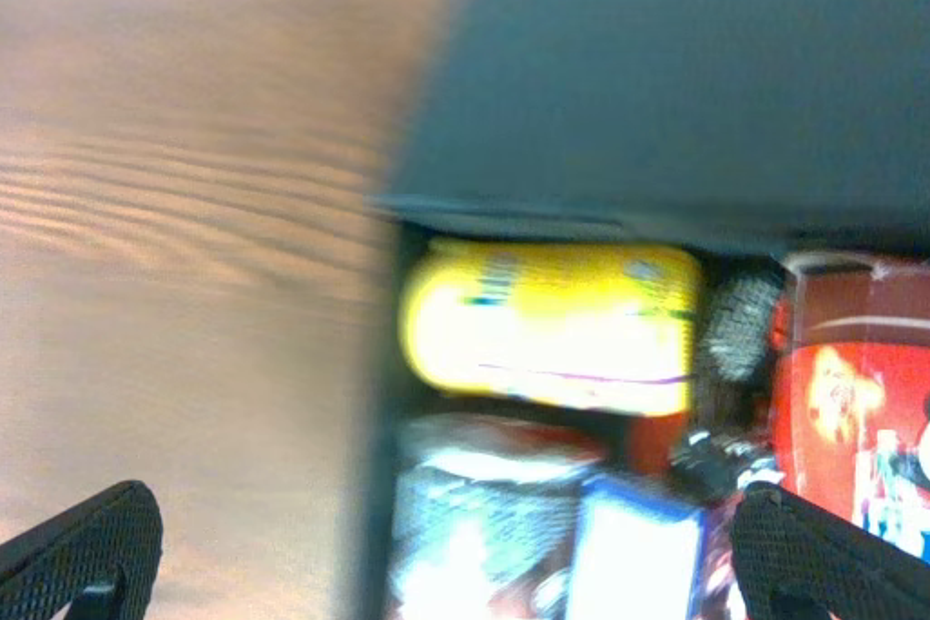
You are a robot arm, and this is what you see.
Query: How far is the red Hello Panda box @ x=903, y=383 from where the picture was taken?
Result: 5 inches.
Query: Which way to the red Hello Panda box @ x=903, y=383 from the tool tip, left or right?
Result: Right.
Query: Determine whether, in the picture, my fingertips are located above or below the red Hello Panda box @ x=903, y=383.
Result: Below.
